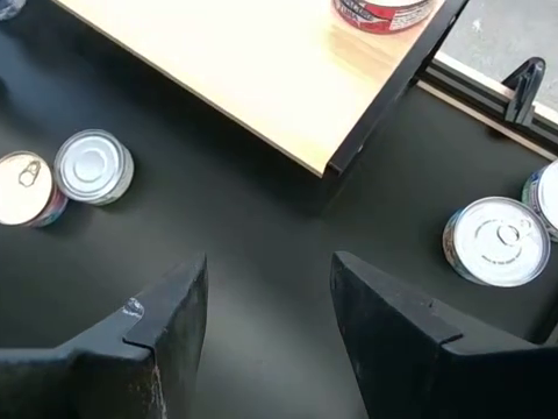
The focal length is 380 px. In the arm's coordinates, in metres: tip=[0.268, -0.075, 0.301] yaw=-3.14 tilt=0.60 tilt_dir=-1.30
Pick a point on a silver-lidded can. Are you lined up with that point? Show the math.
Silver-lidded can: pixel (495, 236)
Going straight down, the gripper lands at: (307, 287)
Error right in the image ≈ 0.185 m
Error up in the image ≈ 0.048 m
Image right, in the arm's axes = (cos(yaw), sin(yaw)) = (cos(-3.14), sin(-3.14)) = (-1.000, -0.002)
Image up, in the arm's axes = (-sin(yaw), cos(yaw)) = (0.002, -1.000)
Move = error right × image right + error up × image up = 0.185 × (-1.000, -0.002) + 0.048 × (0.002, -1.000) = (-0.185, -0.048) m
Target = tip + move = (0.268, -0.075) + (-0.185, -0.048) = (0.083, -0.123) m
Distance to move = √((-0.185)² + (-0.048)²) = 0.191 m
Lined up (within 0.02 m)? 0.191 ≥ 0.02, so no
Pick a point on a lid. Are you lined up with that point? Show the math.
Lid: pixel (18, 185)
Going straight down, the gripper lands at: (307, 287)
Error right in the image ≈ -0.323 m
Error up in the image ≈ 0.112 m
Image right, in the arm's axes = (cos(yaw), sin(yaw)) = (cos(-3.14), sin(-3.14)) = (-1.000, -0.002)
Image up, in the arm's axes = (-sin(yaw), cos(yaw)) = (0.002, -1.000)
Move = error right × image right + error up × image up = -0.323 × (-1.000, -0.002) + 0.112 × (0.002, -1.000) = (0.323, -0.111) m
Target = tip + move = (0.268, -0.075) + (0.323, -0.111) = (0.591, -0.186) m
Distance to move = √(0.323² + (-0.111)²) = 0.342 m
Lined up (within 0.02 m)? 0.342 ≥ 0.02, so no
